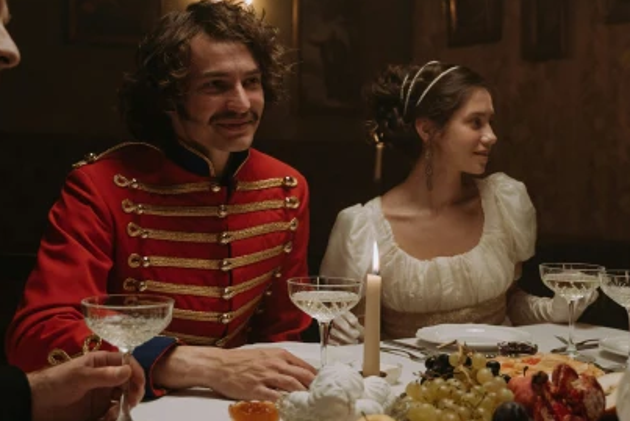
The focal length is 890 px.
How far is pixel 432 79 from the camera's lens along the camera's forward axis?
11.5ft

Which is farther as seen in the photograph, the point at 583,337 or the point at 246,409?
the point at 583,337

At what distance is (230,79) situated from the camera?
2754 mm

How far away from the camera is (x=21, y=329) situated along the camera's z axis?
2.22 m

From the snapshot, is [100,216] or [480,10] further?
[480,10]

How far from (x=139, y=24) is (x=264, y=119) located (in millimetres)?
1164

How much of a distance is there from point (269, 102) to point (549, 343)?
140 centimetres

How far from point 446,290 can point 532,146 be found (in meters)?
3.04

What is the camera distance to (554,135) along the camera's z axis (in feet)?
18.7

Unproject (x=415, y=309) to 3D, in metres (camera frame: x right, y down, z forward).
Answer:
(0.34, 0.33, 3.05)

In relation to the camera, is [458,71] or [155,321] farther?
[458,71]

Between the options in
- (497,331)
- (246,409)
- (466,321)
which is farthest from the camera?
(466,321)

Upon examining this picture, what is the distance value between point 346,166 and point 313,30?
1.08 metres

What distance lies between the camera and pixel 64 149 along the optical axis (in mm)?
5885

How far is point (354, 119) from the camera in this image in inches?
274

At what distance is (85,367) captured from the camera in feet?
5.31

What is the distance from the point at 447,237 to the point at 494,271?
0.26 metres

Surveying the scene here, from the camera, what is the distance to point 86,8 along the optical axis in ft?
19.6

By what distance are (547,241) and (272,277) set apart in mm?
2660

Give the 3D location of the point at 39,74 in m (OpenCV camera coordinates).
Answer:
(-1.83, -0.90, 5.85)

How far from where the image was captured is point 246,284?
282 cm

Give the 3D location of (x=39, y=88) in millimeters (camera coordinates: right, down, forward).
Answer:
(-1826, -812, 5863)

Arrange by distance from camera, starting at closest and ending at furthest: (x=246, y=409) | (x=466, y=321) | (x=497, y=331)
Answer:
(x=246, y=409) < (x=497, y=331) < (x=466, y=321)
